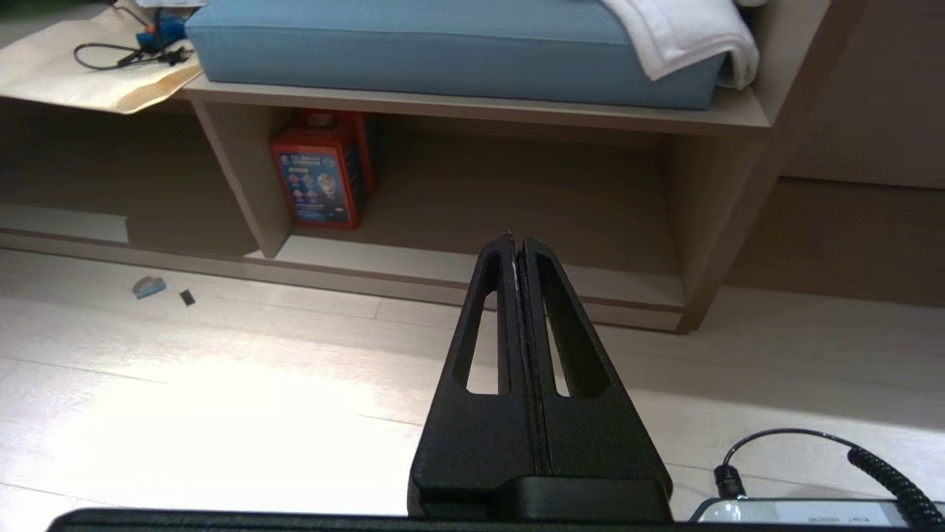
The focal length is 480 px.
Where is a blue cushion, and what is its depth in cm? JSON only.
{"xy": [503, 49], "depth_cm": 61.8}
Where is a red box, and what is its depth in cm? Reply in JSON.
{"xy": [316, 154], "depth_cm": 89.5}
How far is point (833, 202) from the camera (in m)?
1.118
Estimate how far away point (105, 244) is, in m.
1.012
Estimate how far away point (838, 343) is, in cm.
88.0
